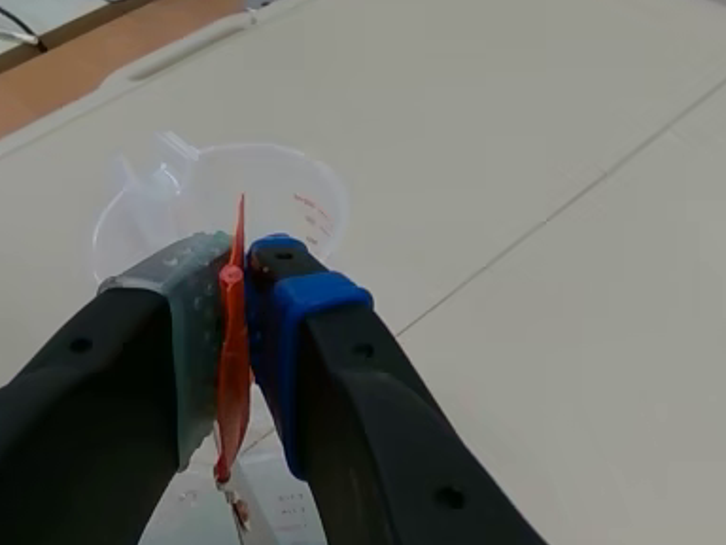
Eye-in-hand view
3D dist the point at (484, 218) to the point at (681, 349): 4 inches
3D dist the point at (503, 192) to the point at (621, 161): 3 inches
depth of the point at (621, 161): 16 inches
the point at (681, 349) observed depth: 13 inches
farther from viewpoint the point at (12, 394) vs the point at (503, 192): The point at (503, 192)
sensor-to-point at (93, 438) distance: 3 inches
